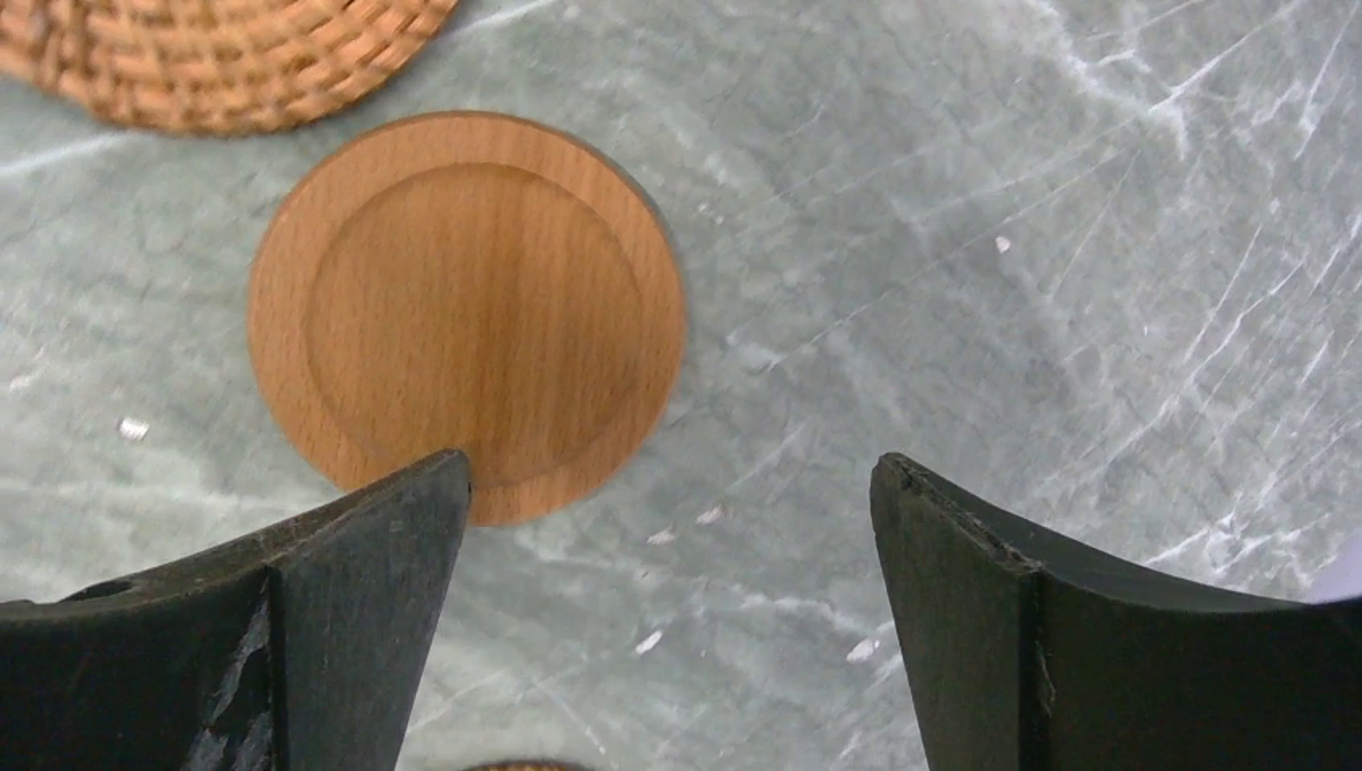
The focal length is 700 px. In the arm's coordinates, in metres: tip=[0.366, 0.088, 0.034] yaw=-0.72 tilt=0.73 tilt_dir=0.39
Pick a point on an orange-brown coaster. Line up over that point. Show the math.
Orange-brown coaster: at (466, 312)
Spot straight below the gripper: (633, 436)
Offset right in the image ≈ -0.037 m
Offset up in the image ≈ 0.033 m
Image right, in the arm's axes = (cos(yaw), sin(yaw)) = (cos(-0.72), sin(-0.72)) = (0.752, -0.659)
Image up, in the arm's axes = (-sin(yaw), cos(yaw)) = (0.659, 0.752)
Move = offset right * image right + offset up * image up = -0.037 * (0.752, -0.659) + 0.033 * (0.659, 0.752) = (-0.006, 0.049) m
New position = tip + move = (0.366, 0.088) + (-0.006, 0.049) = (0.360, 0.137) m
Length of the move = sqrt((-0.006)^2 + 0.049^2) = 0.049 m
Lined up before moving (within 0.02 m)? 0.049 >= 0.02, so no
